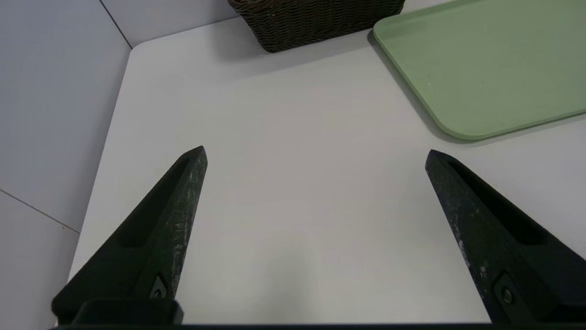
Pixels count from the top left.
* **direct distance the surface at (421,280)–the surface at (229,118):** 0.297 m
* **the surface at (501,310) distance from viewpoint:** 0.077 m
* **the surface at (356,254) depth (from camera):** 0.265 m
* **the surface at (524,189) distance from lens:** 0.275 m
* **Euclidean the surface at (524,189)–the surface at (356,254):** 0.171 m
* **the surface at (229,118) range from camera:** 0.403 m
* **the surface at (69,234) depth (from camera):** 0.337 m
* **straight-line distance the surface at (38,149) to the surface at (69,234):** 0.102 m
